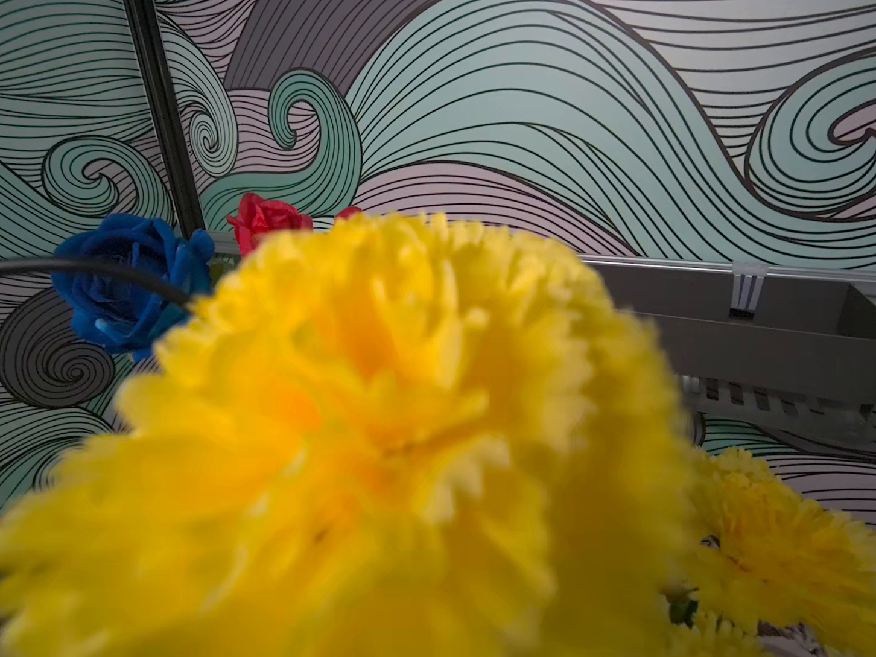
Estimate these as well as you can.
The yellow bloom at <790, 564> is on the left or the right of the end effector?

right

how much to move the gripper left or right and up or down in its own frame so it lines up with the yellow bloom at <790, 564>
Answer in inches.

4.5 to the right / 1.4 down

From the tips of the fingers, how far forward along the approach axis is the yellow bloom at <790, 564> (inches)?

1.0

